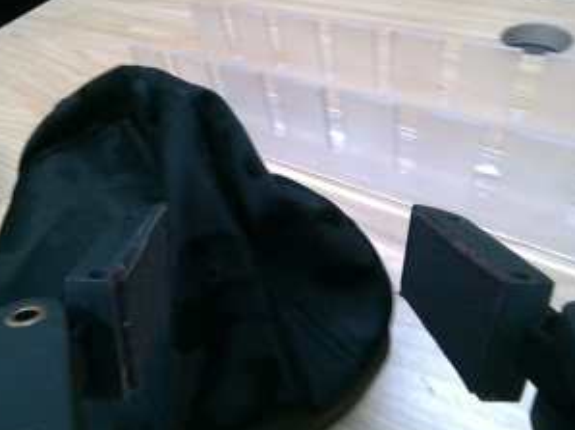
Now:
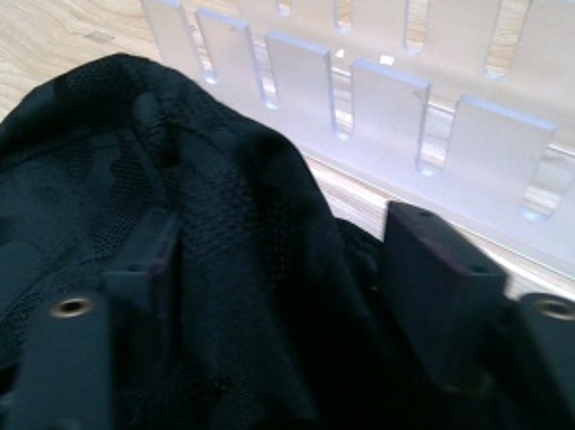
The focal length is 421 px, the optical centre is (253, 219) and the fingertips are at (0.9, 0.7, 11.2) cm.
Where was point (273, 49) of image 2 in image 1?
[226, 79]
